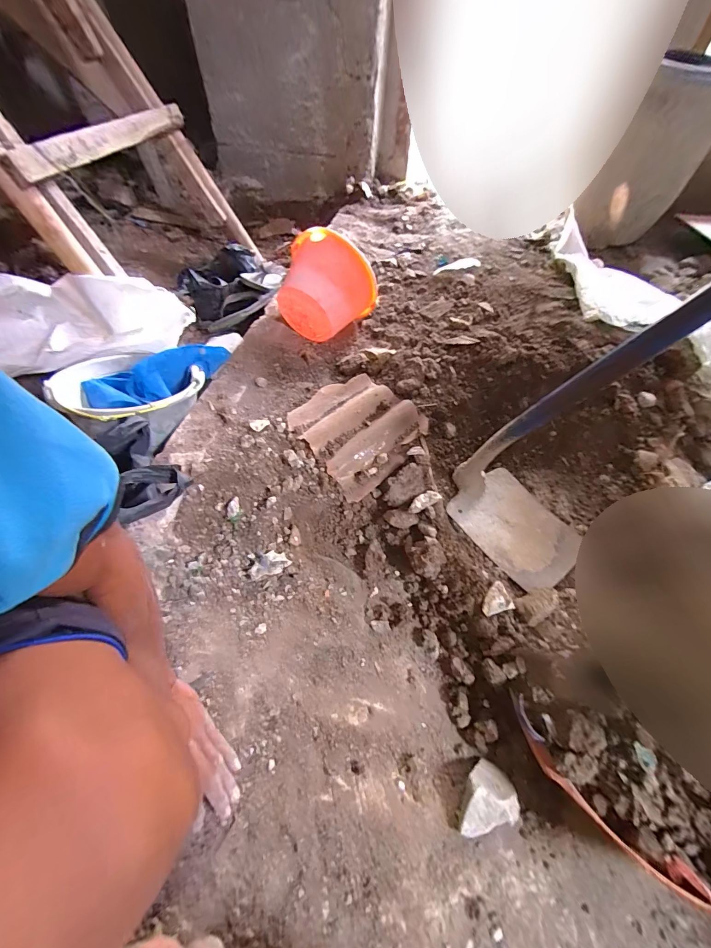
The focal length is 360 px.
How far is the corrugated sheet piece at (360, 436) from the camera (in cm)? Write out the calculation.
Endpoints: (322, 387), (393, 473)
Actual span: about 23.3 cm
Apparent span = sqrt((393 - 322)^2 + (473 - 387)^2) = 112 px
Depth = focal length * actual span / apparent span = 360 * 23.3 / 112 = 74.9 cm
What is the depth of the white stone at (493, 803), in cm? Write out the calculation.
Endpoints: (481, 758), (481, 837)
Actual span: about 10.6 cm
Apparent span = 837 - 758 = 79 px
Depth = focal length * actual span / apparent span = 360 * 10.6 / 79 = 48.3 cm
